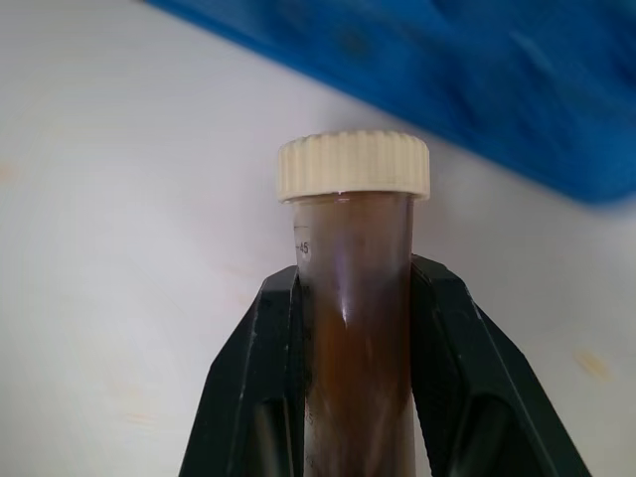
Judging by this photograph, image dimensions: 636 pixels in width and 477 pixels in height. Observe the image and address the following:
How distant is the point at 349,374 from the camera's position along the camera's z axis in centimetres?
7.7

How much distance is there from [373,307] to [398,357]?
0.49 inches

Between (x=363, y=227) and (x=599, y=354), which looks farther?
(x=599, y=354)

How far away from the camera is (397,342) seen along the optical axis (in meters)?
0.080

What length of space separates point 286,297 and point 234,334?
0.013 m

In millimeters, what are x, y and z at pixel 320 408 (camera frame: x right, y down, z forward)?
(1, 35, 79)

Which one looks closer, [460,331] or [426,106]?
[460,331]

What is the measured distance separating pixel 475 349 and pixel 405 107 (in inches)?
3.62

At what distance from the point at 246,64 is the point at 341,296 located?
10.5 centimetres

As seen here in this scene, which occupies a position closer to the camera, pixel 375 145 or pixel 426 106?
pixel 375 145

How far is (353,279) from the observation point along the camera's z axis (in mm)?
77

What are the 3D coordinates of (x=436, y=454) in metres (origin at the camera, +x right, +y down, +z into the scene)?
(0.021, 0.038, 0.069)

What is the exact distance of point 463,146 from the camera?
13.0 centimetres

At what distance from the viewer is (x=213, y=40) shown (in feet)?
0.480

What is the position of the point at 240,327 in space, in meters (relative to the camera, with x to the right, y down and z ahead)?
(-0.013, 0.016, 0.069)

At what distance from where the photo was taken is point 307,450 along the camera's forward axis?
0.081 metres

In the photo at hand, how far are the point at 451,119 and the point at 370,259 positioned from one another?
74mm

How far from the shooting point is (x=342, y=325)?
0.254ft

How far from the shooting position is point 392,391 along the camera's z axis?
3.10 inches

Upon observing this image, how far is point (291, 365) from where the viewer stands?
64 millimetres

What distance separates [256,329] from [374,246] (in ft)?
0.089
